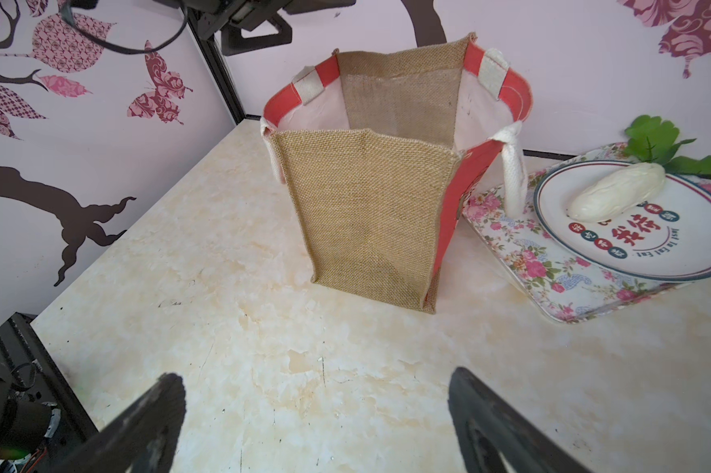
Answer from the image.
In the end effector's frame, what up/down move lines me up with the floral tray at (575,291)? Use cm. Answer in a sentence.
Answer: The gripper's vertical error to the floral tray at (575,291), expressed in its own frame, is 13.0cm down.
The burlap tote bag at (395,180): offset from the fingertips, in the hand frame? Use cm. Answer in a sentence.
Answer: The burlap tote bag is 7.3cm to the right, 1.4cm up and 18.9cm forward.
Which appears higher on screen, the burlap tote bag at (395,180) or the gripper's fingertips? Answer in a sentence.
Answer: In the photo, the burlap tote bag at (395,180) appears higher than the gripper's fingertips.
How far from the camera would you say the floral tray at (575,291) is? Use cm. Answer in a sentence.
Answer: It's about 34.8cm away.
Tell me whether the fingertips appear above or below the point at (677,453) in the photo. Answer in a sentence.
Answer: The fingertips appear above the point at (677,453) in the photo.
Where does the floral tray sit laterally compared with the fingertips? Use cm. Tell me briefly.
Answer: Around 33.0cm to the right.
